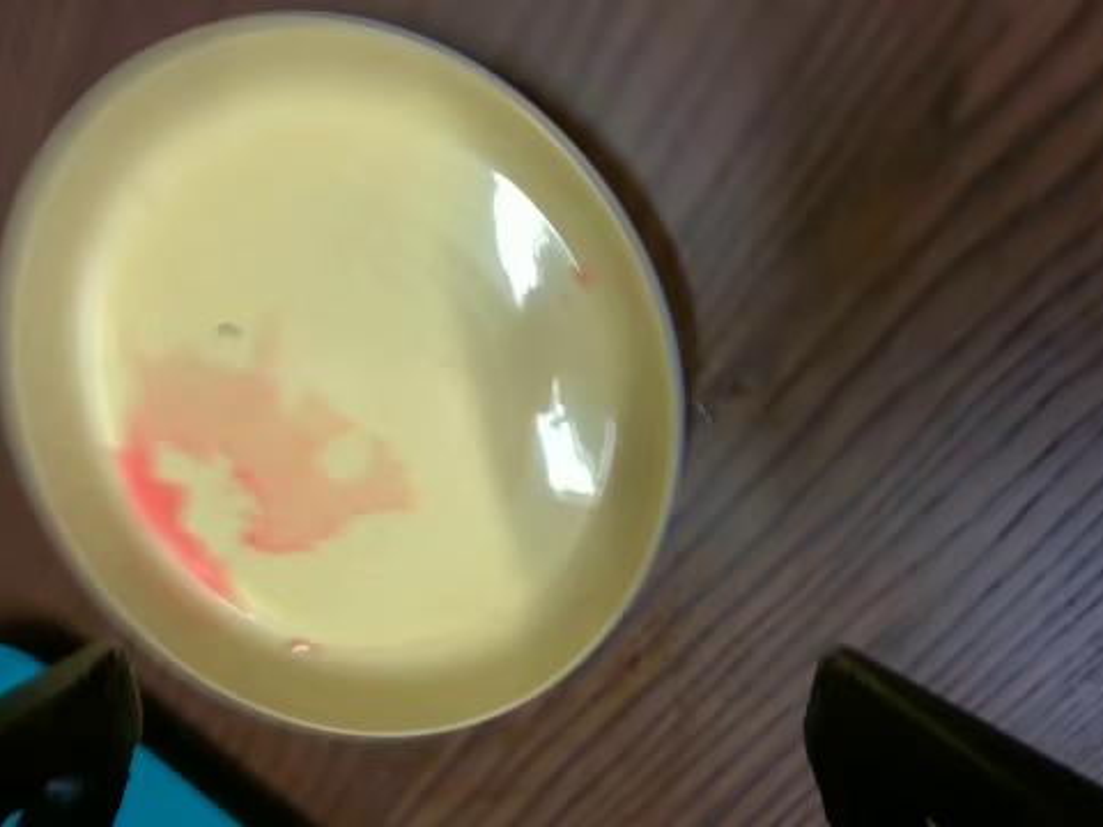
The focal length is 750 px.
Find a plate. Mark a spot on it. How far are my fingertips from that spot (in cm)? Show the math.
Where the fingertips would meet: at (467, 684), depth ≈ 9.5 cm
Plate: at (341, 364), depth ≈ 19.1 cm
Forward = object depth − fingertip depth = 19.1 − 9.5 = 9.6 cm
Right of the fingertips ≈ -3.3 cm
Down from the fingertips ≈ -4.7 cm
Total distance = √(forward² + right² + down²) = √(9.6² + (-3.3)² + (-4.7)²) = 11.2 cm
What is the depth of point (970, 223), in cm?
15.6
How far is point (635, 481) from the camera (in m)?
0.175
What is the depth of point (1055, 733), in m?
0.178
